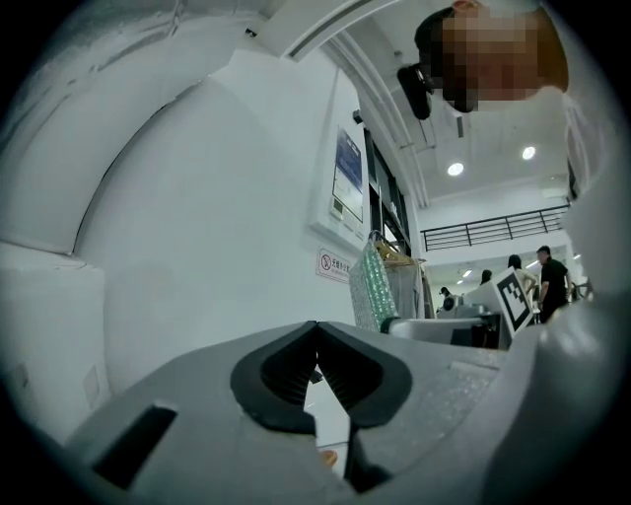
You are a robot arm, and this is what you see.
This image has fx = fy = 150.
Prompt: What's the depth to the surface at 238,209?
a: 18.3 cm b: 36.6 cm c: 73.2 cm
Response: b: 36.6 cm

Prompt: How far does the surface at 417,288 sit from the surface at 328,207?
a: 24.5 cm b: 46.1 cm c: 86.5 cm
Response: c: 86.5 cm

Prompt: Quick one: depth of the surface at 417,288?
a: 189.0 cm b: 92.3 cm
Response: b: 92.3 cm

Prompt: is the camera less than 100 cm away from the surface at 338,152
a: Yes b: No
Response: a: Yes

Prompt: In terms of depth, which comes first from the camera: the surface at 328,207 or the surface at 389,311?
a: the surface at 389,311 b: the surface at 328,207
Response: a: the surface at 389,311

Prompt: At what distance from the camera does the surface at 238,190 appear?
a: 36.8 cm b: 146.1 cm c: 18.5 cm d: 73.3 cm
Response: a: 36.8 cm

Prompt: Give me the range from the camera to the surface at 227,220.
a: 8.2 cm b: 4.0 cm c: 16.8 cm d: 34.2 cm
Response: d: 34.2 cm

Prompt: For the log: distance between the surface at 238,190 and the surface at 227,220?
a: 9.3 cm b: 17.1 cm
Response: a: 9.3 cm

